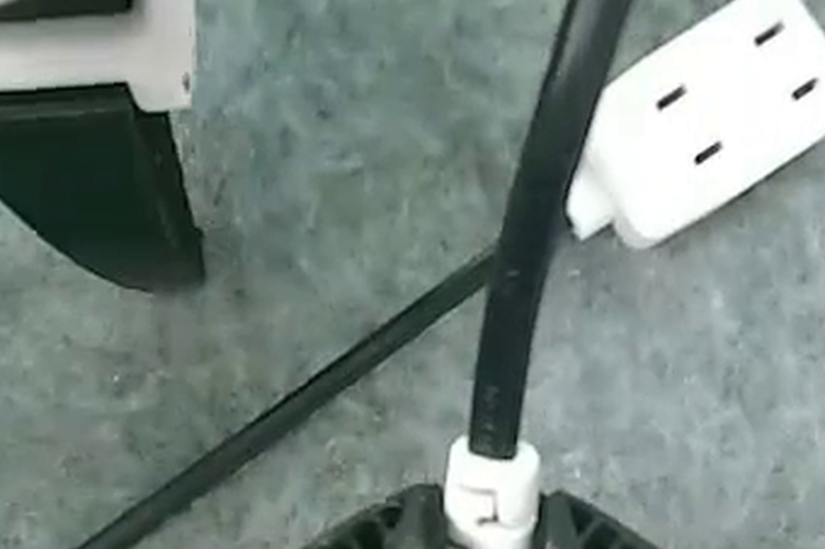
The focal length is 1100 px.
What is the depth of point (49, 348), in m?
0.203
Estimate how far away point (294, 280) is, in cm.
21.1
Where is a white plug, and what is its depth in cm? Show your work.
Pixel: (721, 105)
Endpoints: (650, 56), (739, 192)
Size in the image = sqrt((739 - 650)^2 + (192 - 56)^2) = 163 px
Physical size: about 3.0 cm
Depth = focal length * physical size / size in the image = 1100 * 3.0 / 163 = 20.2 cm
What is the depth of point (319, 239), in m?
0.213
